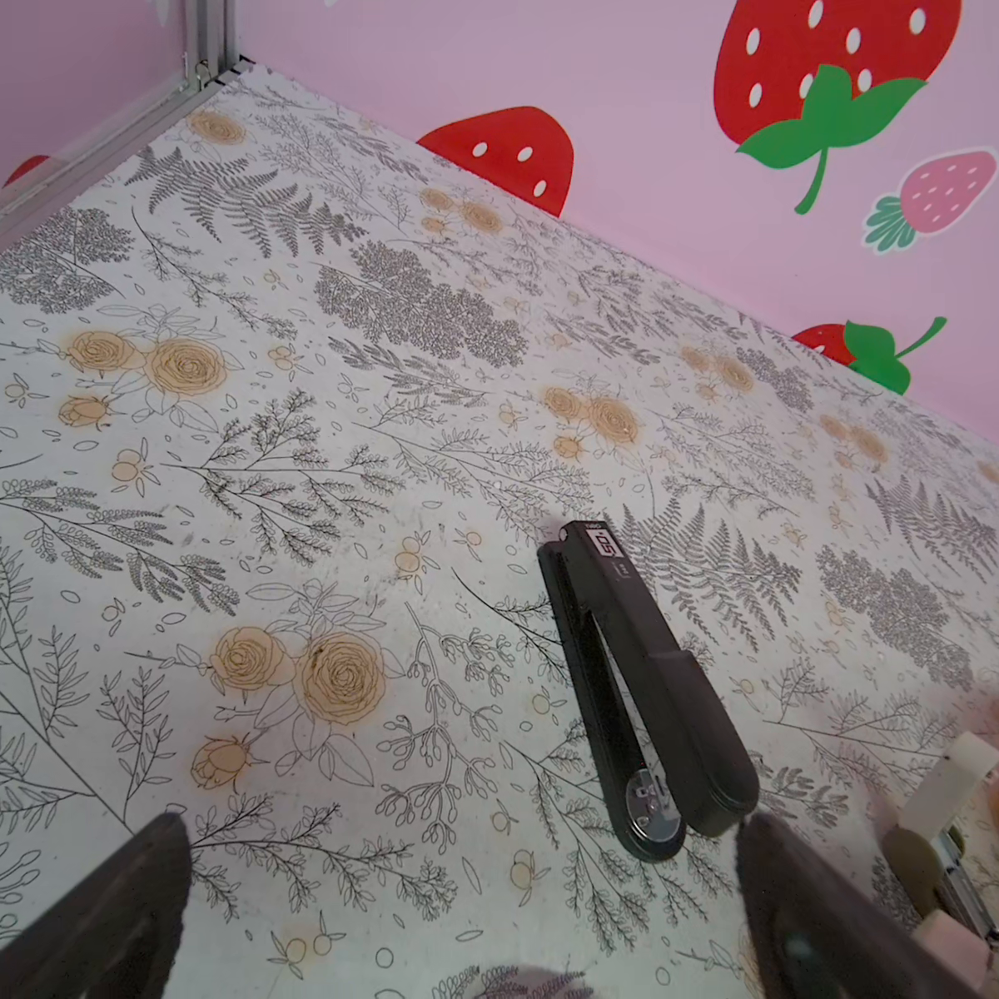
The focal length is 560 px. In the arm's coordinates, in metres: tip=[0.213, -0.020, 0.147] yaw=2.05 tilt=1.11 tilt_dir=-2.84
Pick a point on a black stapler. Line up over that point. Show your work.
Black stapler: pixel (604, 608)
Spot straight below the gripper: (333, 905)
Offset right in the picture ≈ 0.112 m
Offset up in the picture ≈ 0.113 m
Picture right, in the arm's axes = (cos(yaw), sin(yaw)) = (cos(2.05), sin(2.05)) = (-0.461, 0.887)
Picture up, in the arm's axes = (-sin(yaw), cos(yaw)) = (-0.887, -0.461)
Move = offset right * picture right + offset up * picture up = 0.112 * (-0.461, 0.887) + 0.113 * (-0.887, -0.461) = (-0.152, 0.047) m
Target = tip + move = (0.213, -0.020) + (-0.152, 0.047) = (0.061, 0.027) m
Distance to move = sqrt((-0.152)^2 + 0.047^2) = 0.159 m
Lined up already (within 0.02 m)? 0.159 >= 0.02, so no
